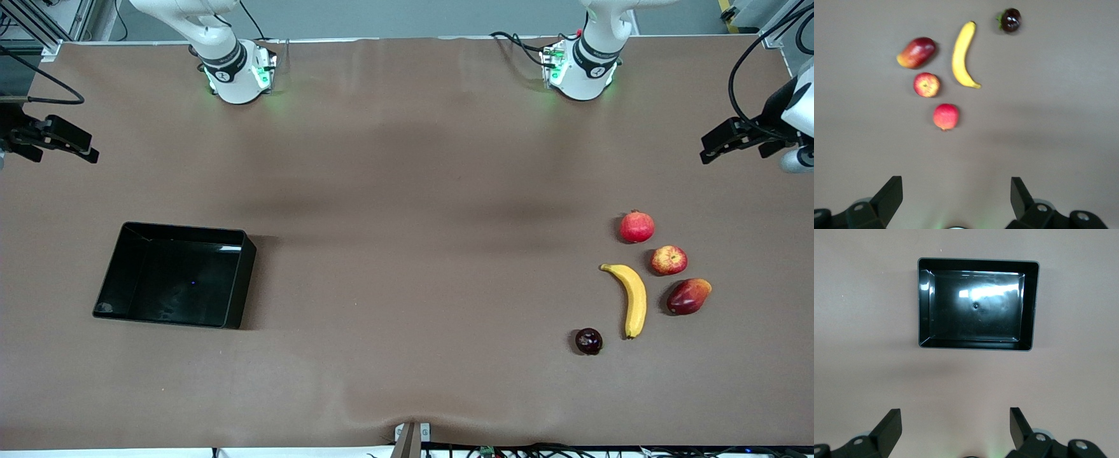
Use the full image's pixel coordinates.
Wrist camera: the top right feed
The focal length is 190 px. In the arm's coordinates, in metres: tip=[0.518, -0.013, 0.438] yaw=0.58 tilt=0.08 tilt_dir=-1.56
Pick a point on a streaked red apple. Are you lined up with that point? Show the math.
Streaked red apple: at (926, 84)
Spot straight below the gripper: (971, 113)
Offset right in the image: about -0.124 m
Offset up in the image: about 0.097 m
Image right, in the arm's axes = (cos(yaw), sin(yaw)) = (cos(0.58), sin(0.58)) = (0.836, 0.548)
Image up, in the arm's axes = (-sin(yaw), cos(yaw)) = (-0.548, 0.836)
Move = offset right * image right + offset up * image up = -0.124 * (0.836, 0.548) + 0.097 * (-0.548, 0.836) = (-0.157, 0.013) m
Target = tip + move = (0.518, -0.013) + (-0.157, 0.013) = (0.361, 0.000) m
Distance to move = sqrt((-0.157)^2 + 0.013^2) = 0.158 m
Lined up (within 0.02 m)? 0.158 >= 0.02, so no
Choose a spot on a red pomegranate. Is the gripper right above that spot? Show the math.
Red pomegranate: at (946, 116)
Spot straight below the gripper: (971, 113)
Offset right in the image: about -0.071 m
Offset up in the image: about 0.003 m
Image right, in the arm's axes = (cos(yaw), sin(yaw)) = (cos(0.58), sin(0.58)) = (0.836, 0.548)
Image up, in the arm's axes = (-sin(yaw), cos(yaw)) = (-0.548, 0.836)
Move = offset right * image right + offset up * image up = -0.071 * (0.836, 0.548) + 0.003 * (-0.548, 0.836) = (-0.061, -0.036) m
Target = tip + move = (0.518, -0.013) + (-0.061, -0.036) = (0.457, -0.049) m
Distance to move = sqrt((-0.061)^2 + (-0.036)^2) = 0.071 m
Lined up (within 0.02 m)? 0.071 >= 0.02, so no
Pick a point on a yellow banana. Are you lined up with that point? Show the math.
Yellow banana: at (962, 55)
Spot straight below the gripper: (971, 113)
Offset right in the image: about -0.020 m
Offset up in the image: about 0.179 m
Image right, in the arm's axes = (cos(yaw), sin(yaw)) = (cos(0.58), sin(0.58)) = (0.836, 0.548)
Image up, in the arm's axes = (-sin(yaw), cos(yaw)) = (-0.548, 0.836)
Move = offset right * image right + offset up * image up = -0.020 * (0.836, 0.548) + 0.179 * (-0.548, 0.836) = (-0.115, 0.139) m
Target = tip + move = (0.518, -0.013) + (-0.115, 0.139) = (0.403, 0.126) m
Distance to move = sqrt((-0.115)^2 + 0.139^2) = 0.180 m
Lined up (within 0.02 m)? 0.180 >= 0.02, so no
